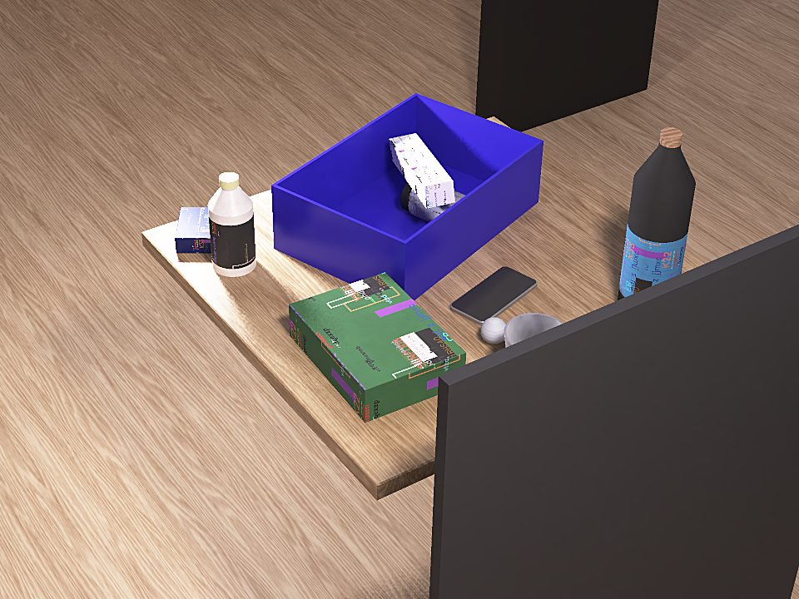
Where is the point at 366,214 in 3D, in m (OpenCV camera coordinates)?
(-0.055, -0.141, 2.402)

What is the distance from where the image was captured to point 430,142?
2.524 meters

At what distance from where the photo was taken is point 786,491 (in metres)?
2.210

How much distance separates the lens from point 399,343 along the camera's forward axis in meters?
2.035

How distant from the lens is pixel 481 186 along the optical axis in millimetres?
2257

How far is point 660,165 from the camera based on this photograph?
6.654ft

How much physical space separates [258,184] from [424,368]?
191.3cm

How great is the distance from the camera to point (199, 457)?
297.1 cm

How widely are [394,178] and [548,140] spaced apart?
1609 mm

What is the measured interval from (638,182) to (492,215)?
1.092 ft

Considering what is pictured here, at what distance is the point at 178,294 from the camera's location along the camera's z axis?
134.65 inches

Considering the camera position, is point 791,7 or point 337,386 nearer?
point 337,386

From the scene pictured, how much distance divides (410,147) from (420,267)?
11.16 inches

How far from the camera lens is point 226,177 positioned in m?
2.189

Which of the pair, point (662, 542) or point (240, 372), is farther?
point (240, 372)

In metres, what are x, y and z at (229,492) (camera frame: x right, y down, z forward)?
(-0.340, 0.385, 2.892)

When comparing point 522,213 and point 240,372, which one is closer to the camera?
point 522,213
